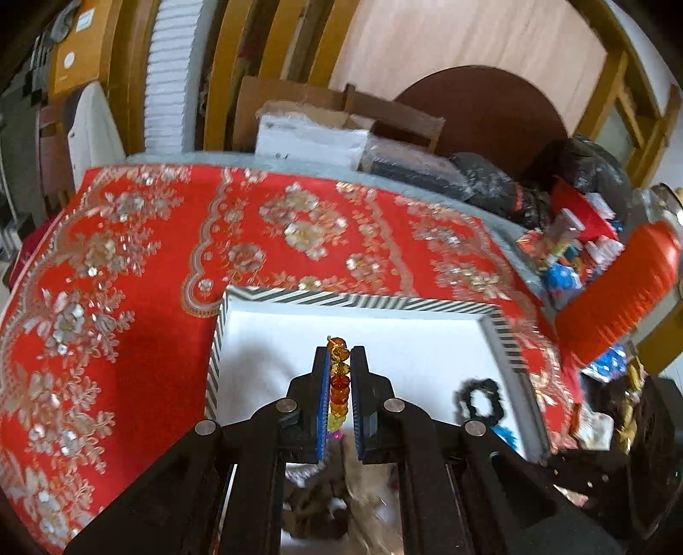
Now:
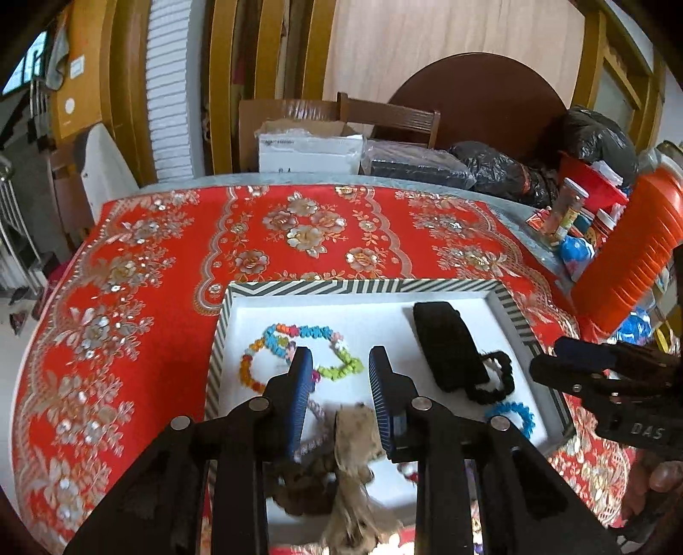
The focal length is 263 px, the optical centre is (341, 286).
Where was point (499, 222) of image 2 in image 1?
[491, 240]
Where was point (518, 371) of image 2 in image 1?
[505, 398]
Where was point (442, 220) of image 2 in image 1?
[439, 232]
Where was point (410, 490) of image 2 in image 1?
hidden
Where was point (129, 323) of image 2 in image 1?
[106, 317]
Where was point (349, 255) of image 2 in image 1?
[349, 261]
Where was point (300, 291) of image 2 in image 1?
[303, 301]
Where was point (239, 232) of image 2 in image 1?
[233, 221]
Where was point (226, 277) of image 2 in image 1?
[218, 272]
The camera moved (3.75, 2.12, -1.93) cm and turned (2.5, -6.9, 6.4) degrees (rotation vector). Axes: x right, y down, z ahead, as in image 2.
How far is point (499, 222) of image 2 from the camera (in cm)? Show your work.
In image 1: (491, 240)
Lens distortion: too large to triangulate
Estimated depth ≈ 50.7 cm
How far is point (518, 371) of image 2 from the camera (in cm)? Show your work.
In image 1: (505, 398)
Lens distortion: too large to triangulate
Estimated depth ≈ 24.6 cm
